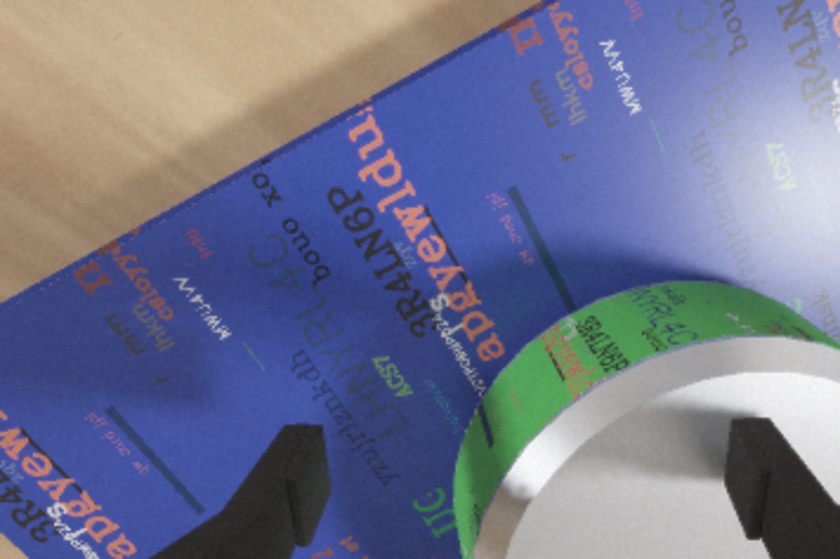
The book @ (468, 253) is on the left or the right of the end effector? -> left
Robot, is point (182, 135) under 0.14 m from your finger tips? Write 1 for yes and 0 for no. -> 1
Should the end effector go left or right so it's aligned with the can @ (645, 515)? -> right
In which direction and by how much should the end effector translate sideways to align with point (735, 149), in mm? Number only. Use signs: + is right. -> +37
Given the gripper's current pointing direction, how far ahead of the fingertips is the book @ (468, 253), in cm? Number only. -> 2.8
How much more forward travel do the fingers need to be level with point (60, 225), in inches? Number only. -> 1.1
